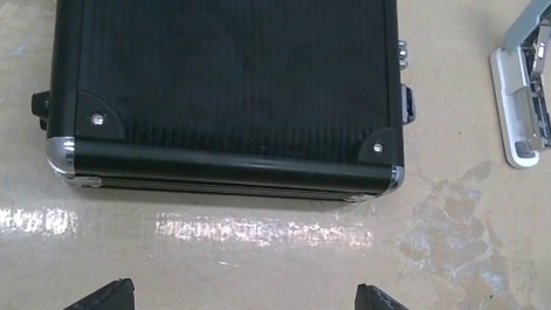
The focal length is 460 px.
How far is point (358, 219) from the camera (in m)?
0.333
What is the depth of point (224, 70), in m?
0.251
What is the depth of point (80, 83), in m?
0.227
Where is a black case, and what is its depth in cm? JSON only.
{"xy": [227, 62], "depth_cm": 25.3}
